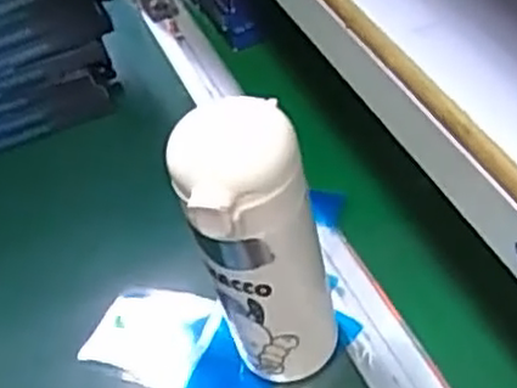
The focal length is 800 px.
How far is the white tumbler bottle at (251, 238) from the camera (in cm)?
44.7
